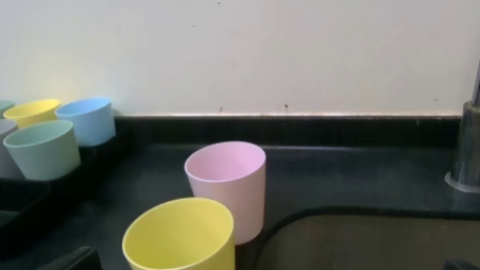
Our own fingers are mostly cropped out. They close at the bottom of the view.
[INFO] tool tip to the yellow cup at 176,243: 192 millimeters.
[INFO] fingertip-to-pink cup at 226,165 lateral offset: Left 51 millimeters.
[INFO] the pink cup at 226,165 forward offset from the gripper tips along the tool axis: 229 millimeters.
